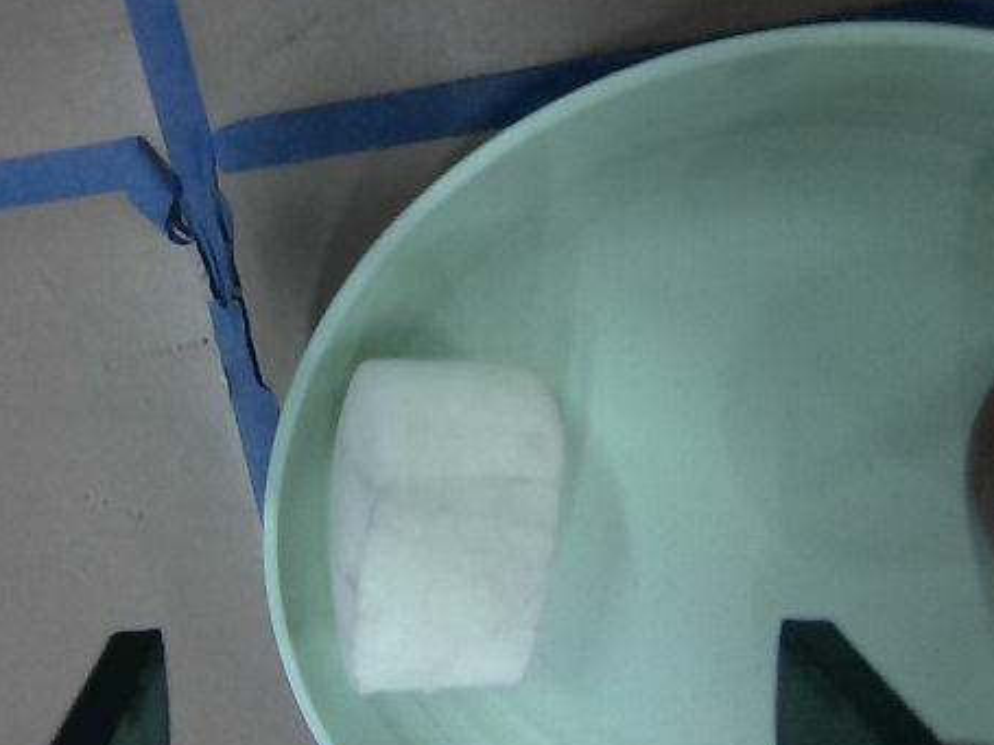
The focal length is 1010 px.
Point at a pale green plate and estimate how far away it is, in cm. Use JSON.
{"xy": [770, 254], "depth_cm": 18.2}
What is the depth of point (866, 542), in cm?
19.7
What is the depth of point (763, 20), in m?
0.175
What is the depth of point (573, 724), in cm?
21.9
